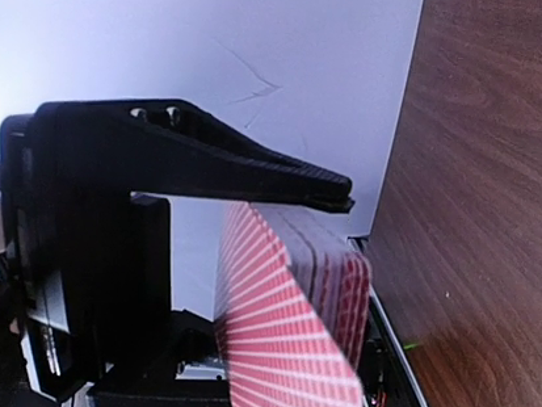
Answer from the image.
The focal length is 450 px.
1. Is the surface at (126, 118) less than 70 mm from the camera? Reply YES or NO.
NO
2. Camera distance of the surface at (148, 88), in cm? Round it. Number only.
53
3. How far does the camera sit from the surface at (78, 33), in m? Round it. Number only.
0.49
